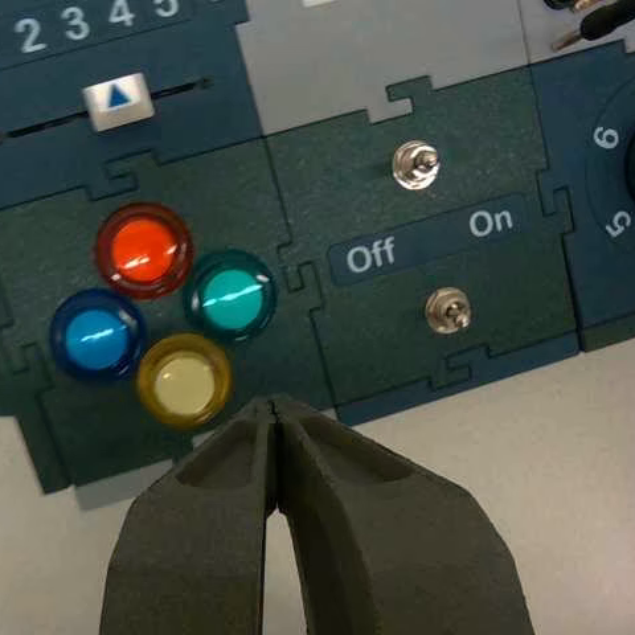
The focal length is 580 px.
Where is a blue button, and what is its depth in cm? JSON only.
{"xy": [97, 338], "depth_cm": 18.8}
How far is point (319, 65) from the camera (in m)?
0.19
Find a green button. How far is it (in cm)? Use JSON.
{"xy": [233, 290], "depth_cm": 19.1}
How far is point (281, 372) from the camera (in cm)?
20.6
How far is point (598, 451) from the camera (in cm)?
32.4
